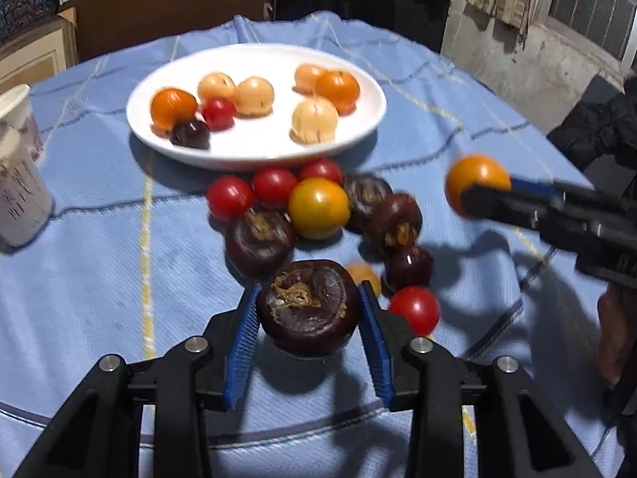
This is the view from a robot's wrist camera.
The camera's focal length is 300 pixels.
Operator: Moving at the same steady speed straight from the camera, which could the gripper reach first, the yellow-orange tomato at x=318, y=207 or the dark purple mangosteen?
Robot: the dark purple mangosteen
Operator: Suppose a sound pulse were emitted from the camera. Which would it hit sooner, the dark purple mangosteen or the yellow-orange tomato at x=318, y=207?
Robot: the dark purple mangosteen
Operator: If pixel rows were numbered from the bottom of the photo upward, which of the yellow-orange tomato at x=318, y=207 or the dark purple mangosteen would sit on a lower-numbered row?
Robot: the dark purple mangosteen
